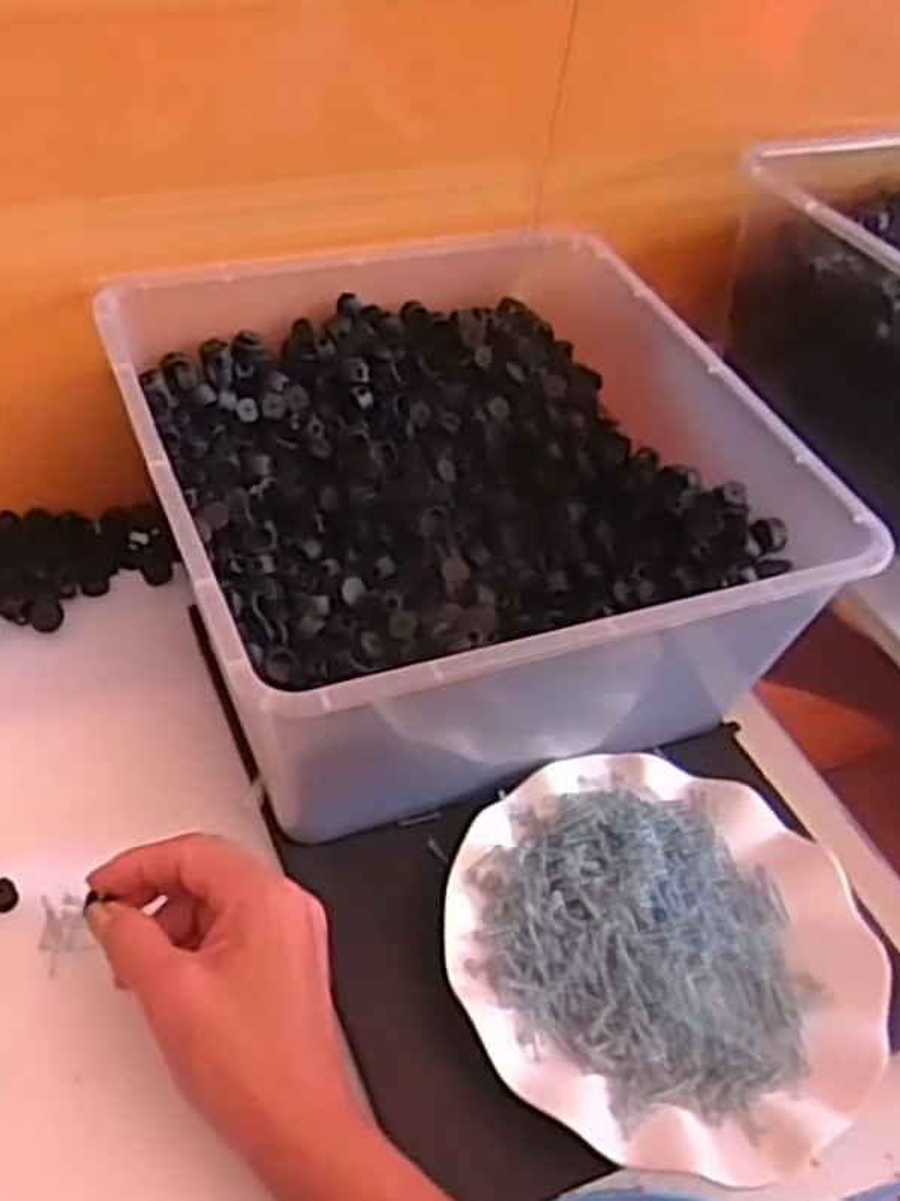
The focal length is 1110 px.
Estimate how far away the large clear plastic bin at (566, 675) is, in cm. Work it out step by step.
Edges: (243, 736), (883, 524)
True size ≈ 35.0 cm
Apparent size = √((883 - 243)² + (736 - 524)²) = 674 px
Depth = focal length × true size / apparent size = 1110 × 35.0 / 674 = 57.6 cm
